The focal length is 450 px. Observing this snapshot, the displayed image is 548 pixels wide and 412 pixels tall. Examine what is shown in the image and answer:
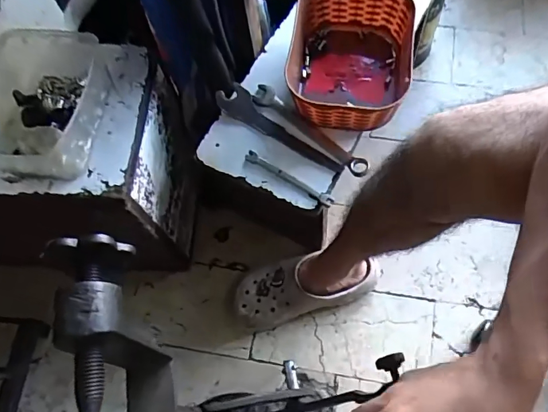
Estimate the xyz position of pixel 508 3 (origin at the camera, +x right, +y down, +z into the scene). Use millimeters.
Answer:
(526, -454, 987)

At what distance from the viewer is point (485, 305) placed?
0.734 m

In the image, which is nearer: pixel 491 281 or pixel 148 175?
pixel 148 175

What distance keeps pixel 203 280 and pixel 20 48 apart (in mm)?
435

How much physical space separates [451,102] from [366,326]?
506mm

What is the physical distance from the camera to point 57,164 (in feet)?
1.777

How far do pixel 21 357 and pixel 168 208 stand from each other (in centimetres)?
33.2

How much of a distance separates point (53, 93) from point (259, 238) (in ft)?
1.287

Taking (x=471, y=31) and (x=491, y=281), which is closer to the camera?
(x=491, y=281)

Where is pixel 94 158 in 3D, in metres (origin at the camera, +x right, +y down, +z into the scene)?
(-0.217, -0.057, 0.566)

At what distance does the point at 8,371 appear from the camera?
0.708 m

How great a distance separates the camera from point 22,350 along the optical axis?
0.720 meters

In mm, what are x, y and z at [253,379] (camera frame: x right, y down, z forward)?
(-34, 287, 731)

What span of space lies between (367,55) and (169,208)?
0.378 metres

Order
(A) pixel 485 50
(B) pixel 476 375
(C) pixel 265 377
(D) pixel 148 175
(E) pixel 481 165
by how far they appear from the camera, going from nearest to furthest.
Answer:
(B) pixel 476 375, (E) pixel 481 165, (D) pixel 148 175, (C) pixel 265 377, (A) pixel 485 50

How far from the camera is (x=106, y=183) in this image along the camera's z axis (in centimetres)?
55.0

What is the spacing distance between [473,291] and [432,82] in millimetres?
443

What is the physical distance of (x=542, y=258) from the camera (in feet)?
0.849

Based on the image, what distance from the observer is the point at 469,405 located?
0.264 metres

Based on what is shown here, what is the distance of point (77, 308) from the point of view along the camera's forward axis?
11.75 inches

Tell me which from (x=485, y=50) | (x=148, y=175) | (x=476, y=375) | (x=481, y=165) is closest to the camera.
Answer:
(x=476, y=375)

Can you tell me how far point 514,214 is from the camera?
13.18 inches
